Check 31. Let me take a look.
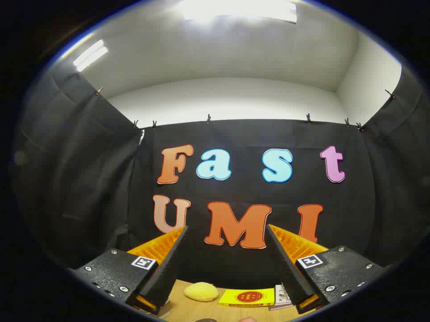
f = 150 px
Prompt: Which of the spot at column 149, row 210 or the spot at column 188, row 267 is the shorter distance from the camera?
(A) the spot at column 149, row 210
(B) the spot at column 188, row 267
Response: (B) the spot at column 188, row 267

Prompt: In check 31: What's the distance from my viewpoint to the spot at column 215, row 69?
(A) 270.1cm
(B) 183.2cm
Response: (B) 183.2cm

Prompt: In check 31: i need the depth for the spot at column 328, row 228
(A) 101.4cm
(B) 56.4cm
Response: (B) 56.4cm

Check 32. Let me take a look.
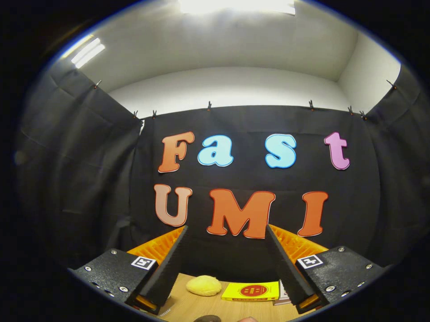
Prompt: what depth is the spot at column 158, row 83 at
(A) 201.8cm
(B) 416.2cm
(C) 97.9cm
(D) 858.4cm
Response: (A) 201.8cm

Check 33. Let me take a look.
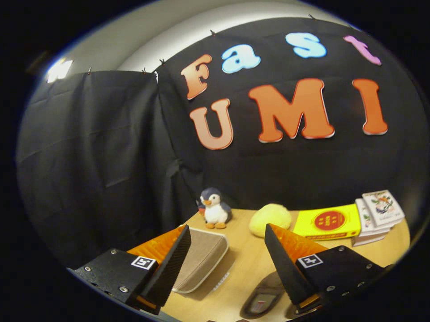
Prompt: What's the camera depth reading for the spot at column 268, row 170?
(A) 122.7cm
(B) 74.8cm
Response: (B) 74.8cm

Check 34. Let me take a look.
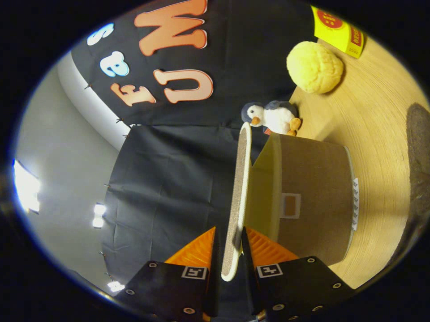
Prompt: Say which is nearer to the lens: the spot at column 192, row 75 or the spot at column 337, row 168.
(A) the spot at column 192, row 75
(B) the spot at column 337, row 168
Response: (B) the spot at column 337, row 168

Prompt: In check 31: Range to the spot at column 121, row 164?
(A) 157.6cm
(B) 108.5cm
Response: (B) 108.5cm

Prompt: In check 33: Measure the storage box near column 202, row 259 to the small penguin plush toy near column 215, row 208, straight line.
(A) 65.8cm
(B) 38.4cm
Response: (B) 38.4cm

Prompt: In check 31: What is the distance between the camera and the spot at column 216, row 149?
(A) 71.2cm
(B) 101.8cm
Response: (B) 101.8cm

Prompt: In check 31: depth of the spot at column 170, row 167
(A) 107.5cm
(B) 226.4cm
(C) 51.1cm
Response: (A) 107.5cm

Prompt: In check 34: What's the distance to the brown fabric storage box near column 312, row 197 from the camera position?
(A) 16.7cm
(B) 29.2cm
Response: (A) 16.7cm

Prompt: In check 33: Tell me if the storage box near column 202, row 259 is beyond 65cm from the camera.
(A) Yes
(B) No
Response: (B) No

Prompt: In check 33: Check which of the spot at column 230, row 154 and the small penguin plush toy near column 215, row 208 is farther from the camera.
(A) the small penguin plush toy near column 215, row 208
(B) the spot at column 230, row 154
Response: (B) the spot at column 230, row 154

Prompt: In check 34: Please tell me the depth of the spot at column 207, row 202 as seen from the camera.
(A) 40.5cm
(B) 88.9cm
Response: (B) 88.9cm

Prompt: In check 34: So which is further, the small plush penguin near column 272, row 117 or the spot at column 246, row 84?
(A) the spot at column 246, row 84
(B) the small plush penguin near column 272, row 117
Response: (A) the spot at column 246, row 84

